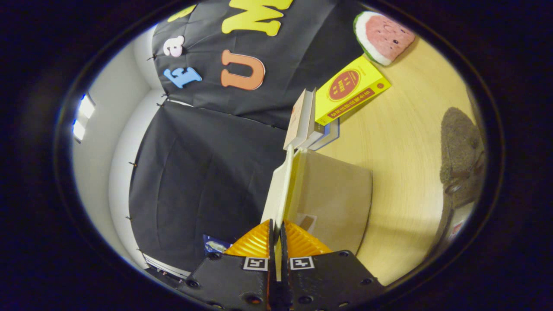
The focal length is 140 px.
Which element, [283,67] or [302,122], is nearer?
[302,122]

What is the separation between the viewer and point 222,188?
101.7cm

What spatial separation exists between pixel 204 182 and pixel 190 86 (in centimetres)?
95.6

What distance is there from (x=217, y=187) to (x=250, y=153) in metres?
0.418

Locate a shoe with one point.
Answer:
(462,155)

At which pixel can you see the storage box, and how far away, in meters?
(333, 203), 0.184 meters

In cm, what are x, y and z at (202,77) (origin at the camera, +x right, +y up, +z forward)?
(-58.1, 68.9, 73.6)

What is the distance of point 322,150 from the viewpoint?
19.99 inches

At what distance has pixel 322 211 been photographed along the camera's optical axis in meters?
0.175

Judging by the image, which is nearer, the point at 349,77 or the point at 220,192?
the point at 349,77

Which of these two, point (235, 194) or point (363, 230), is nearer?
point (363, 230)

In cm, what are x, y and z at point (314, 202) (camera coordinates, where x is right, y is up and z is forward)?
(4.5, -6.8, 17.3)

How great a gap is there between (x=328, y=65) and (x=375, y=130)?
491 millimetres

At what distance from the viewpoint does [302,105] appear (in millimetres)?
512

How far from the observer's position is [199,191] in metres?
0.977

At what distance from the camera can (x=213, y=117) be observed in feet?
3.510

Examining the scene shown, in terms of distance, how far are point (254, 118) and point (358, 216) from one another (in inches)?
42.11

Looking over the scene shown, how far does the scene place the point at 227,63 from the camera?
0.599 m

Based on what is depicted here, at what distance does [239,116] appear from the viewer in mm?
1103
